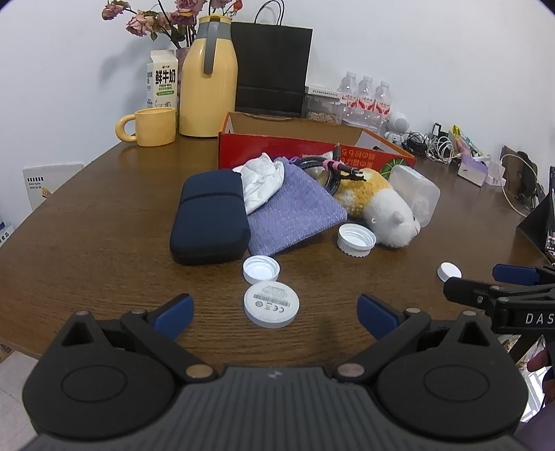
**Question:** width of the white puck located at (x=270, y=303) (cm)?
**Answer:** roughly 4.0 cm

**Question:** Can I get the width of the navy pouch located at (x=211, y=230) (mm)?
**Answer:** roughly 68 mm

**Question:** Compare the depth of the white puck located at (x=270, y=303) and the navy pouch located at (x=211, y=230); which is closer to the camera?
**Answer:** the white puck

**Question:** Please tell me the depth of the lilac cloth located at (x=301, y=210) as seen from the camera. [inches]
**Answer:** roughly 10.2 in

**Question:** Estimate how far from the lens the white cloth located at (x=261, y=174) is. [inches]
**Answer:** roughly 12.1 in

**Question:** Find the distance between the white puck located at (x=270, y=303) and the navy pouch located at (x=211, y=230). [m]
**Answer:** roughly 0.081 m

